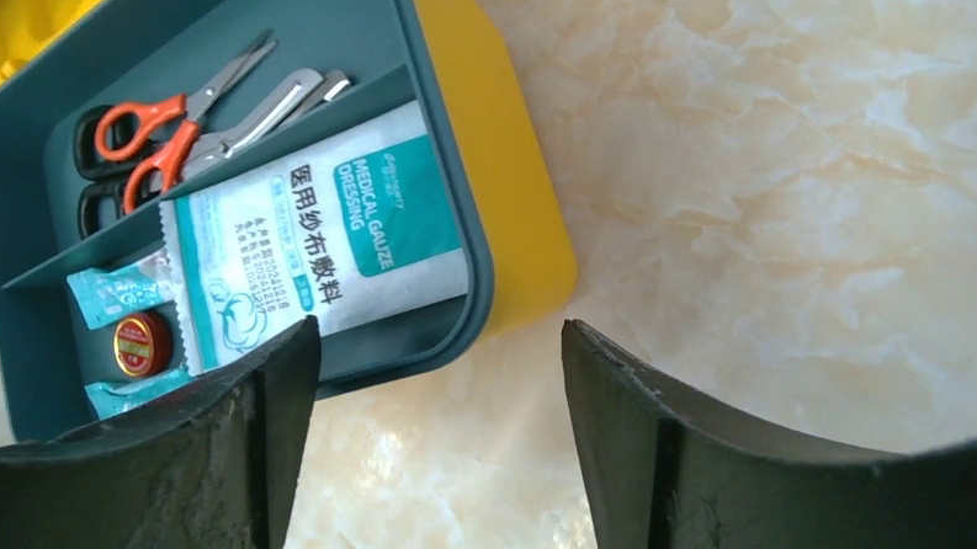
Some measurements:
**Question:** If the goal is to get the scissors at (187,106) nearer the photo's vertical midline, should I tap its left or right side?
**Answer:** left

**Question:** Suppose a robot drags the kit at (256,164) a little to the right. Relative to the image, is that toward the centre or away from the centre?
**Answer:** toward the centre

